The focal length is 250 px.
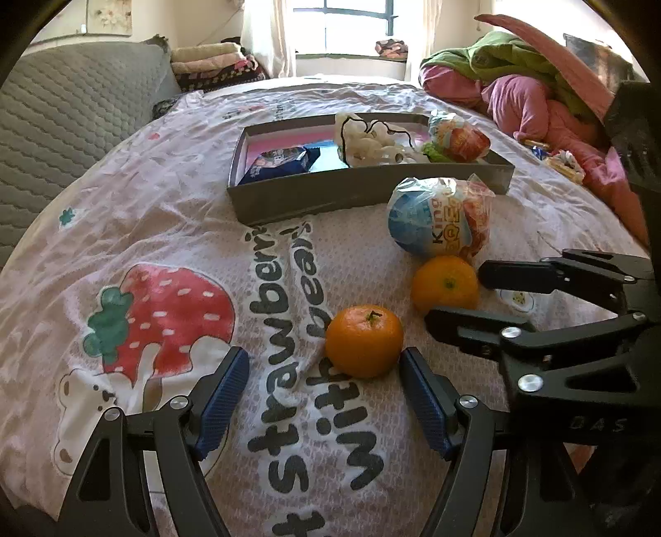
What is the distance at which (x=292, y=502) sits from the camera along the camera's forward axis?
7.4 centimetres

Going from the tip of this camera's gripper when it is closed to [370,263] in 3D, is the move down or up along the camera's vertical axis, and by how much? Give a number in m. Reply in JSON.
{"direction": "up", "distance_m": 0.047}

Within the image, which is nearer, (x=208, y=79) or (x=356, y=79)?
(x=356, y=79)

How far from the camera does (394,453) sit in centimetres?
8.7

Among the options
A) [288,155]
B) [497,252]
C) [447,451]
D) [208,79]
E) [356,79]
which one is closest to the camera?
[447,451]

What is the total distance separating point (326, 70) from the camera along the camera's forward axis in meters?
2.041

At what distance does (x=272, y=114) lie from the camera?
45.3 centimetres

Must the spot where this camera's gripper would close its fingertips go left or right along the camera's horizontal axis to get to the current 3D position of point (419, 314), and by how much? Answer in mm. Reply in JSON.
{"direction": "right", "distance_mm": 52}

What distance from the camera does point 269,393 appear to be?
0.346 ft

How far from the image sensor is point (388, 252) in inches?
6.48

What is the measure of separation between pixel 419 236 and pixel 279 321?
0.091 m

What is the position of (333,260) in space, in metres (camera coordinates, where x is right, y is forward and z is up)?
(0.004, 0.161, 0.014)

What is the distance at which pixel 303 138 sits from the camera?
1.087 ft

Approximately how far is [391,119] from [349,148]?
236mm

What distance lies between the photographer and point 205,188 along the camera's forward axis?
0.794 ft

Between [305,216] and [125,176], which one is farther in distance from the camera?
[125,176]

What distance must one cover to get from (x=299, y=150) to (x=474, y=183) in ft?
0.550

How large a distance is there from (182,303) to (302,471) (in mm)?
109

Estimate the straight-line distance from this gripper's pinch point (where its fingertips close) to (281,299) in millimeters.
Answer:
38

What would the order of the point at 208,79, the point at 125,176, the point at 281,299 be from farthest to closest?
the point at 208,79 → the point at 125,176 → the point at 281,299

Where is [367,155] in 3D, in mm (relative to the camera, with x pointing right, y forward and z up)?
(35, 199, 110)

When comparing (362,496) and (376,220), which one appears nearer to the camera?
(362,496)

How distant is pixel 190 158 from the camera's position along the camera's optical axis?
0.300m

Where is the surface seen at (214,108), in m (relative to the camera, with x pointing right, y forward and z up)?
(-0.320, 0.548, 0.497)

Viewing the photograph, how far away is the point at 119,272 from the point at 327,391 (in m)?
0.170

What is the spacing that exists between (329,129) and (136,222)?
0.304 metres

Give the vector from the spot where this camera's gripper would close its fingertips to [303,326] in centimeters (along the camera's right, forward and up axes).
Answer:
(-1.2, 0.0, 1.2)
